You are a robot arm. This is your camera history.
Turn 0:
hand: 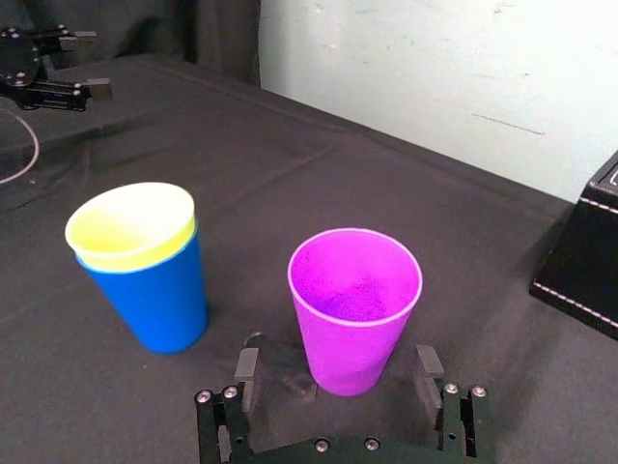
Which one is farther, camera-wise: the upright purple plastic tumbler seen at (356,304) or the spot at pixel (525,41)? The spot at pixel (525,41).
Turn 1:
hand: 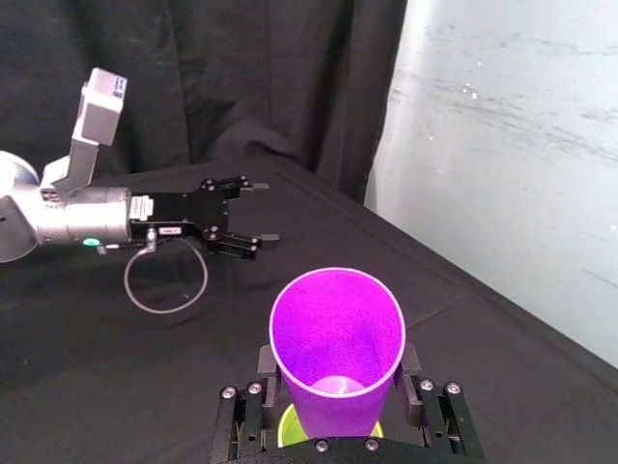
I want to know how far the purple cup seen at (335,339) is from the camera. 0.198 meters.
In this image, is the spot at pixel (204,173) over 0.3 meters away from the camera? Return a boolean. True
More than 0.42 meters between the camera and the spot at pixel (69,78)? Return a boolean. True
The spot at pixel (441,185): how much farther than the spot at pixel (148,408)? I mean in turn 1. 0.549 meters.
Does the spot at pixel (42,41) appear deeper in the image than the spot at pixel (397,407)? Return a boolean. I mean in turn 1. True
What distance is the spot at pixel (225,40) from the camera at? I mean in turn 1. 0.759 meters.
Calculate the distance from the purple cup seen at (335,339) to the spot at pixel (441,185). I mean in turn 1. 0.769 meters.
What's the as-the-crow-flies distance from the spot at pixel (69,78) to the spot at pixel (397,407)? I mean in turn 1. 0.760 meters.
